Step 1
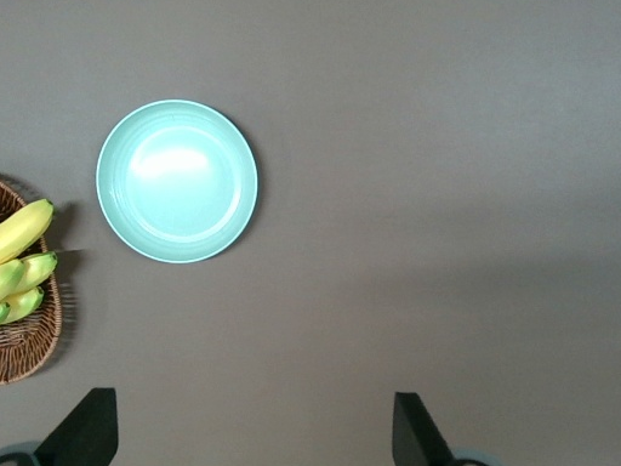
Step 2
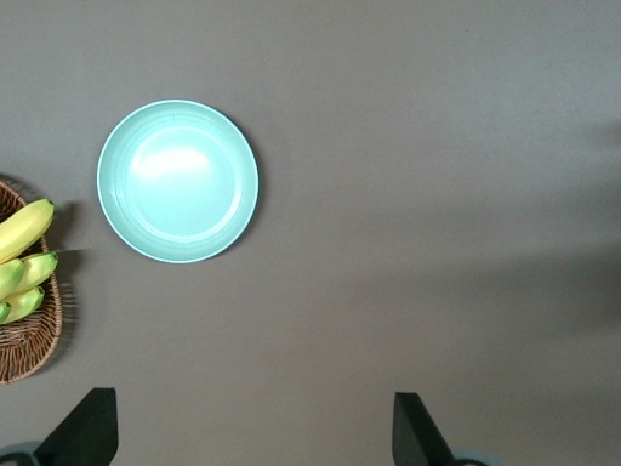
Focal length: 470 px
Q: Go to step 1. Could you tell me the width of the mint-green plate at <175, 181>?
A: ~7.8 inches.
